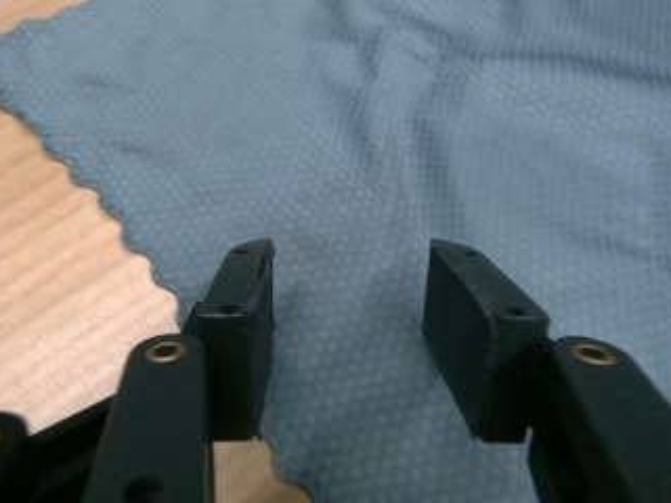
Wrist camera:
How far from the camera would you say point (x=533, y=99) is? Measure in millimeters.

Approximately 146 mm

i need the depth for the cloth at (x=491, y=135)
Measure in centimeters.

Approximately 14 cm

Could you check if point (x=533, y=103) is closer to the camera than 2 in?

No

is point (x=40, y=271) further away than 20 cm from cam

No

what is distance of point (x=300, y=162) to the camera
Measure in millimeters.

Approximately 132 mm

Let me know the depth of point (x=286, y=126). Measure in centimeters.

Approximately 14 cm

